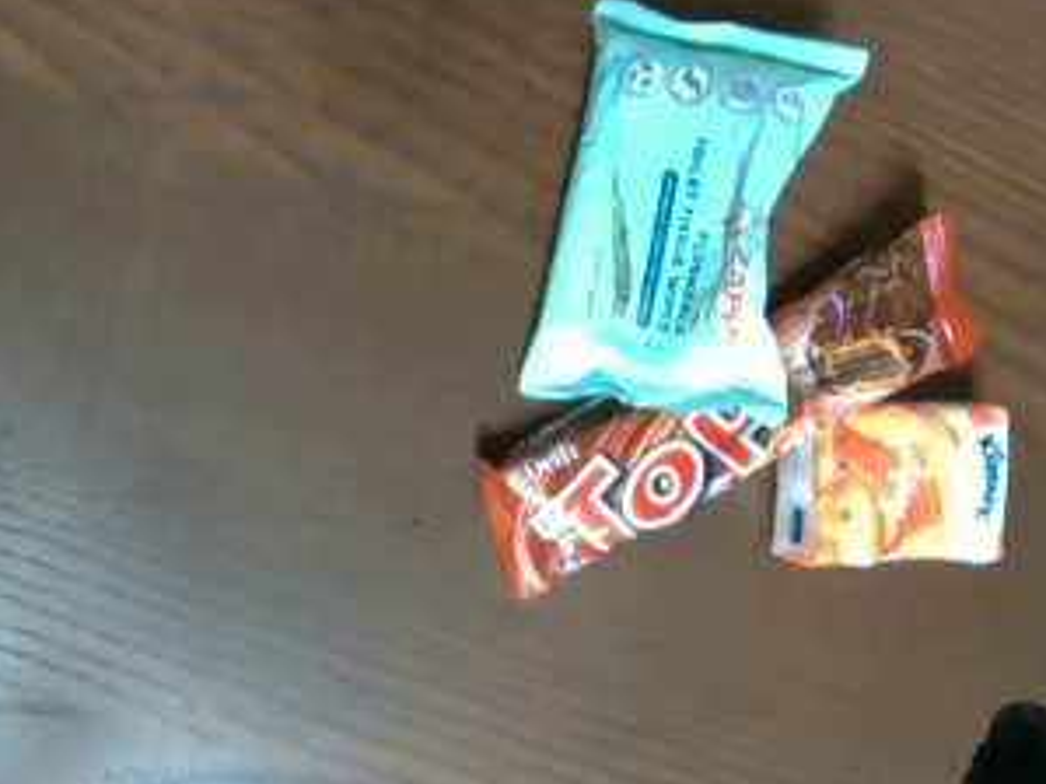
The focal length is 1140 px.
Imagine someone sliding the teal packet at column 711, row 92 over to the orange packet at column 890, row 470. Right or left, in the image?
right
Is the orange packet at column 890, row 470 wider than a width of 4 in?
no
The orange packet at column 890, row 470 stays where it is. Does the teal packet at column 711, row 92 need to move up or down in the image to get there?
down
